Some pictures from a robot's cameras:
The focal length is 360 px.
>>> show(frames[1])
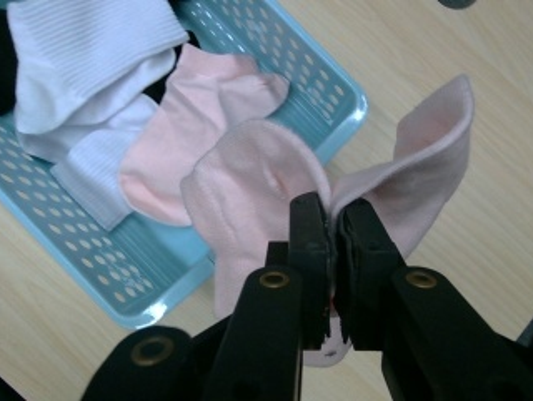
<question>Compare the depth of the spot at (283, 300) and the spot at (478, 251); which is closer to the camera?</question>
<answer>The spot at (283, 300)</answer>
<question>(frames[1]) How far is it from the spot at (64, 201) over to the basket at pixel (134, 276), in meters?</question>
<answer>Approximately 0.078 metres</answer>
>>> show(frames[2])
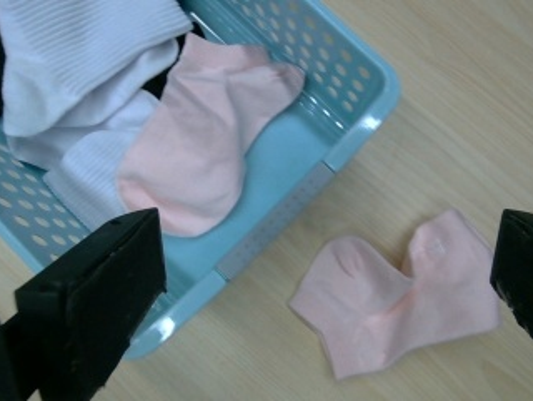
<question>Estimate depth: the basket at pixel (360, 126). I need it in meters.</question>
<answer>Approximately 0.192 metres</answer>
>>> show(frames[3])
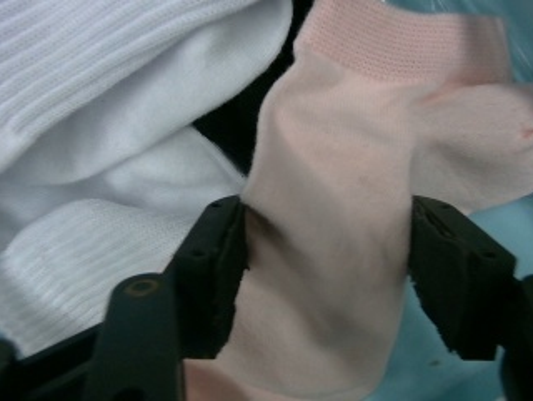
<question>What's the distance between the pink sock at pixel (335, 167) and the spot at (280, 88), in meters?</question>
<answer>Approximately 0.027 metres</answer>
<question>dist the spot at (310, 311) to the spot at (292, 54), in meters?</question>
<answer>Approximately 0.065 metres</answer>
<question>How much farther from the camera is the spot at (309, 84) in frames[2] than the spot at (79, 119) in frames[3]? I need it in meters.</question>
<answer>0.171 metres</answer>
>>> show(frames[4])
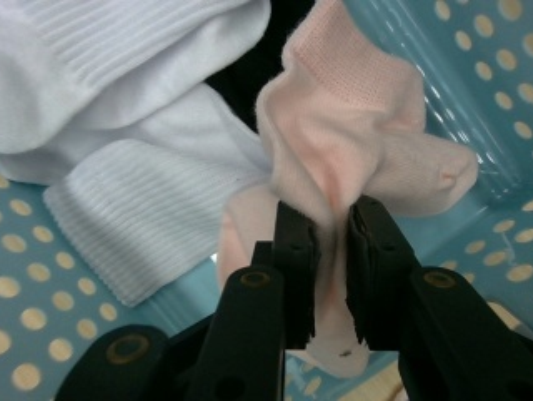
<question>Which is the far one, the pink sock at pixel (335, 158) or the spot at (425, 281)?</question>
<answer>The pink sock at pixel (335, 158)</answer>
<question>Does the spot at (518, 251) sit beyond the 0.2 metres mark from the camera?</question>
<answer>No</answer>
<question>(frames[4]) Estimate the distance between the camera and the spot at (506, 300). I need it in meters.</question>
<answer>Approximately 0.116 metres</answer>
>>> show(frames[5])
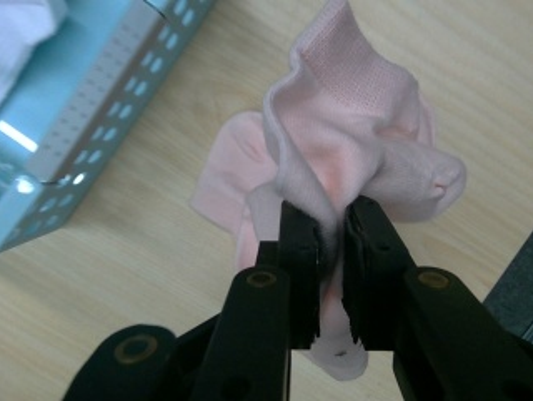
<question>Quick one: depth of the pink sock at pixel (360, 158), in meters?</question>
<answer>Approximately 0.104 metres</answer>
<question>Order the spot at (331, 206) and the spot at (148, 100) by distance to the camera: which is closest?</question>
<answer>The spot at (331, 206)</answer>
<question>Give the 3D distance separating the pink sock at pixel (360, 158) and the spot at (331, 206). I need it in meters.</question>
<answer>Approximately 0.017 metres</answer>
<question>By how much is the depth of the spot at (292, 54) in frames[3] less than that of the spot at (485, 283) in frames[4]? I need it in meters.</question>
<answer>0.036 metres</answer>
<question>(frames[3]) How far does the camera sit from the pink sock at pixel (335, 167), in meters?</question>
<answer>Approximately 0.078 metres</answer>
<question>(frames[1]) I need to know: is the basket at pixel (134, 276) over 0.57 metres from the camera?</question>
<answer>No</answer>
